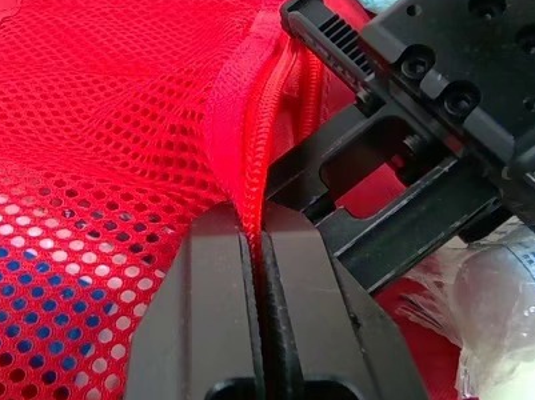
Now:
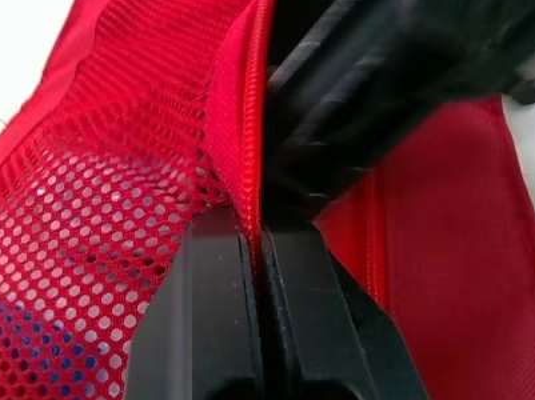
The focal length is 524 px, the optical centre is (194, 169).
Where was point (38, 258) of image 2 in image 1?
out of view
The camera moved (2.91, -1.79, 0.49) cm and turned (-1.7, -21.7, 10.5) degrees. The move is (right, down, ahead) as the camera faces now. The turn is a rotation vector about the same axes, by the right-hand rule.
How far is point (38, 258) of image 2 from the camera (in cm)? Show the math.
Same point in image 1: out of view, so can't triangulate
Depth ≈ 12.8 cm
